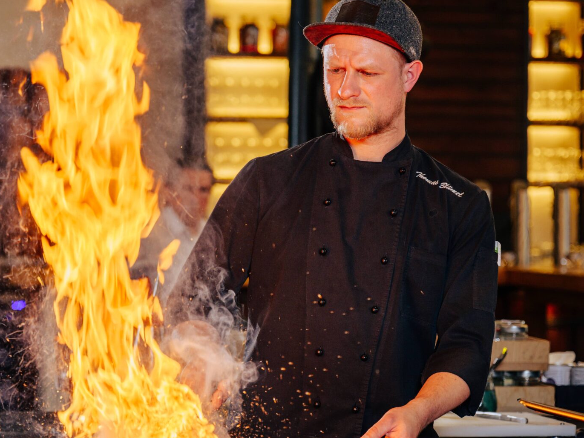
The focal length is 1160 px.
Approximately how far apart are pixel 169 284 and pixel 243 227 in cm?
81

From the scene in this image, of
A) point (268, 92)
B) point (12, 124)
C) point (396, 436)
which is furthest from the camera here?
point (268, 92)

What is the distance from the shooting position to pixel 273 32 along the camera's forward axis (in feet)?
25.5

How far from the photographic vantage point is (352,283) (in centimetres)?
242

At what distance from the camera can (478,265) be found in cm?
239

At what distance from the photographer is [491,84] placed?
8.41 meters

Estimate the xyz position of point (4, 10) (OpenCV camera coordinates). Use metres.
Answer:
(-0.77, -0.56, 3.06)

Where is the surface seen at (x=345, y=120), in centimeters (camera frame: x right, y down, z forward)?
(11, -20, 243)

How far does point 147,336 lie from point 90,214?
406 millimetres

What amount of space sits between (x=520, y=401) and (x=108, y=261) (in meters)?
0.92

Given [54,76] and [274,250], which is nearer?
[274,250]

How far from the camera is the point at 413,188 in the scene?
250 centimetres

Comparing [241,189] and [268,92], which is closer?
[241,189]

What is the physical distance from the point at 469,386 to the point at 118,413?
67cm

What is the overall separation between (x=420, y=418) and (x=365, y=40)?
2.55ft

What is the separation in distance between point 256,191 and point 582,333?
5622 mm

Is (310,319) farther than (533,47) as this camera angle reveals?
No

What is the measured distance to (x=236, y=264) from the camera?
99.2 inches

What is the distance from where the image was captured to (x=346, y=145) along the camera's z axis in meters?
2.54

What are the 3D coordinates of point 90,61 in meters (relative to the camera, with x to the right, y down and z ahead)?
(-0.52, -0.41, 2.99)

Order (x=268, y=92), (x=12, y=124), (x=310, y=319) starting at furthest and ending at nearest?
1. (x=268, y=92)
2. (x=12, y=124)
3. (x=310, y=319)

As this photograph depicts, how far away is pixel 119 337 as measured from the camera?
87.7 inches

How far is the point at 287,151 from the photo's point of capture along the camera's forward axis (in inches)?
103
